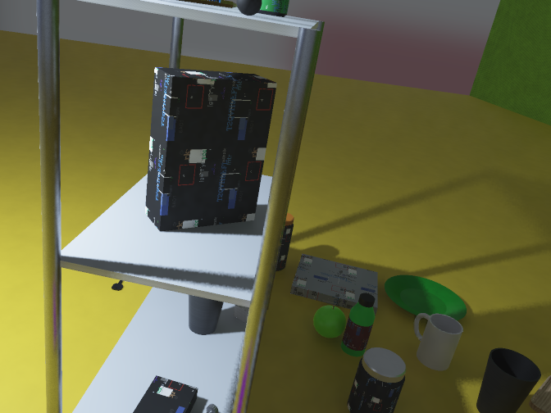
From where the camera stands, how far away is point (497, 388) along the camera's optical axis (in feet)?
2.795

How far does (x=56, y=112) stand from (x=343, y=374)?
0.699 m

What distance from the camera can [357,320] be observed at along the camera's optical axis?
3.107ft

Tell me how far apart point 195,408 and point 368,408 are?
0.283 meters

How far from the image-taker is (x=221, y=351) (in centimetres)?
90.4

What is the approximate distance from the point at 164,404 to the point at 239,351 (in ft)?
0.681

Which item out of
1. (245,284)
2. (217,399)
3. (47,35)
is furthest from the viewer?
(217,399)

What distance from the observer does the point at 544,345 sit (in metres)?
1.136

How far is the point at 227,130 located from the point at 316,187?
123.3cm

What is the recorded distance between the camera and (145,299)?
1.010 m

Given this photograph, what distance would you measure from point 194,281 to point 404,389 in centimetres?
54.7

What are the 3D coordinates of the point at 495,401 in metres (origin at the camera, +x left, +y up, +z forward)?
(-0.385, -0.343, 0.861)

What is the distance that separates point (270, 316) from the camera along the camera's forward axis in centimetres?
104.9

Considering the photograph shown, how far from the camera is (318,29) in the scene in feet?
2.752

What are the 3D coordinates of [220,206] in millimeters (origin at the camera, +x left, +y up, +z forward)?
(81, 0, 706)

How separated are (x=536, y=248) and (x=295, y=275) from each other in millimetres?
969

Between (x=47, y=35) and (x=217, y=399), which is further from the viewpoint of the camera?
(x=217, y=399)

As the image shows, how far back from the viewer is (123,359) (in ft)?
2.757

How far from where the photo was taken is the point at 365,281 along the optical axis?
47.90 inches

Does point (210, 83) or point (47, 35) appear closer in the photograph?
point (47, 35)

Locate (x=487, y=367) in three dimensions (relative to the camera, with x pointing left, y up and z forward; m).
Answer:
(-0.377, -0.287, 0.874)

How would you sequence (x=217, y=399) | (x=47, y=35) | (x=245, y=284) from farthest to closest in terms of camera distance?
1. (x=217, y=399)
2. (x=245, y=284)
3. (x=47, y=35)
